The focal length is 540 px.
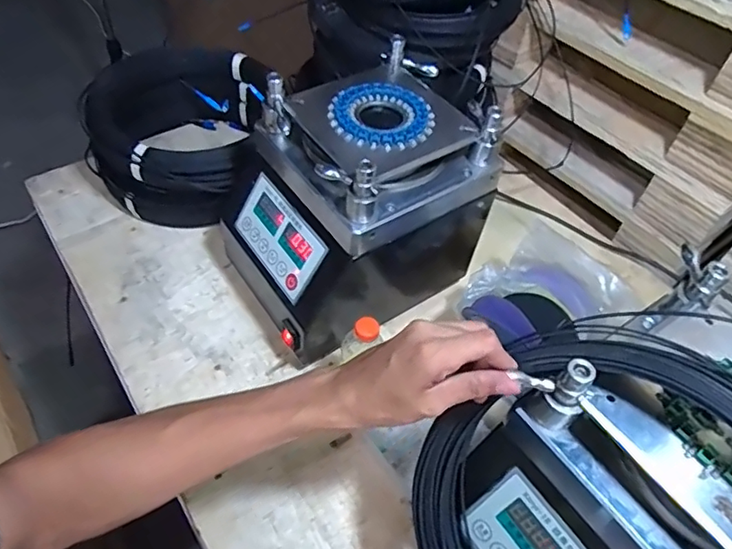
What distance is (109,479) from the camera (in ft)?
1.271

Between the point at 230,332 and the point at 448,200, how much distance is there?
34.8 centimetres

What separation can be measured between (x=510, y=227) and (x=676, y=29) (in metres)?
0.454

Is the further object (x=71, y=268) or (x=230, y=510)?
(x=71, y=268)

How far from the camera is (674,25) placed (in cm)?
95.2

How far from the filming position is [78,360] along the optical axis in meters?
1.556

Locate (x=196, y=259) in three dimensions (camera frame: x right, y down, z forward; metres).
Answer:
(-0.259, -0.023, 0.810)

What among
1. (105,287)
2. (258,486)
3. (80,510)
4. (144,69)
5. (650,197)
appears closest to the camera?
(80,510)

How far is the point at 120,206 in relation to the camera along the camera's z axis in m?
0.865

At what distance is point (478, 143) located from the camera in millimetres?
612

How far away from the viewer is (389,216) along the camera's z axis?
1.880 feet

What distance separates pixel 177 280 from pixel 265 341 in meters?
0.169

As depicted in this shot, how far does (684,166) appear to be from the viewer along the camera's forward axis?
901mm

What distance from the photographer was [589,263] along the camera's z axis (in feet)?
2.160

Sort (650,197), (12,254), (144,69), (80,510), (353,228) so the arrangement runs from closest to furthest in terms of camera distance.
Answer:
(80,510), (353,228), (144,69), (650,197), (12,254)

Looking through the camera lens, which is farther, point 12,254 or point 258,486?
point 12,254

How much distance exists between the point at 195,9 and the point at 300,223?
2.802 feet

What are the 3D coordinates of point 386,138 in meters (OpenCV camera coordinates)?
(0.021, -0.146, 0.582)

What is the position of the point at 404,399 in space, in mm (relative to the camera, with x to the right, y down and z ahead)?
(27, 91, 396)

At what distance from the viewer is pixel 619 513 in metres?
0.391

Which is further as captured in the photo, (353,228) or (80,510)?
(353,228)

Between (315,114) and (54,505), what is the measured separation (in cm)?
45.2

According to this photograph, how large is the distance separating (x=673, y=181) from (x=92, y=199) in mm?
964
